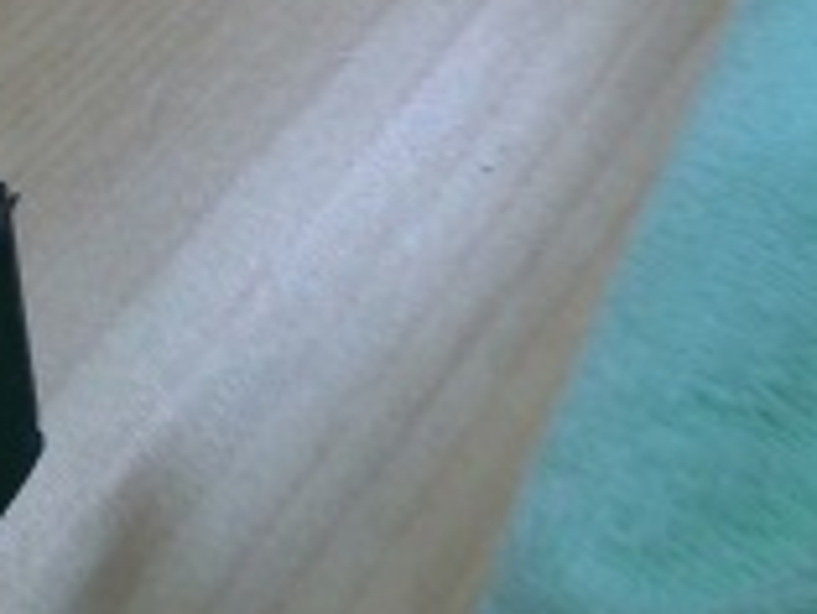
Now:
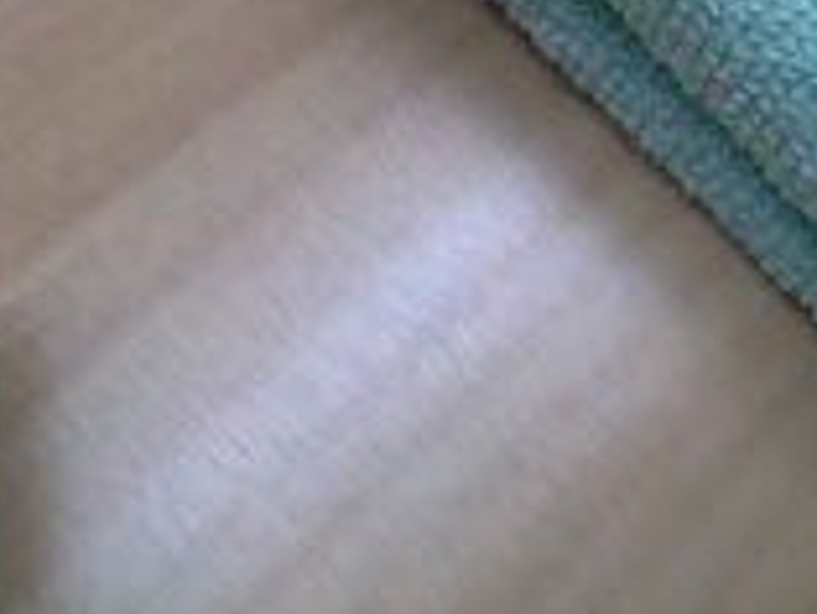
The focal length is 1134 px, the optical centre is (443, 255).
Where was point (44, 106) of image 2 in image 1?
out of view
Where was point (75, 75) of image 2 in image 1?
out of view
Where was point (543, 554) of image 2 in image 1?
out of view
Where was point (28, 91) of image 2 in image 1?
out of view
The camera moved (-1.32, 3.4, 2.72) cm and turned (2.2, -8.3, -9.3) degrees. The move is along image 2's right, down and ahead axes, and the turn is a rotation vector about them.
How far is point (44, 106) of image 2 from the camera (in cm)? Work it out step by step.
Same point in image 1: out of view, so can't triangulate
Estimated depth ≈ 10.9 cm
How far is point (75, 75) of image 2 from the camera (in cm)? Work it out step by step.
Same point in image 1: out of view, so can't triangulate
Estimated depth ≈ 11.0 cm
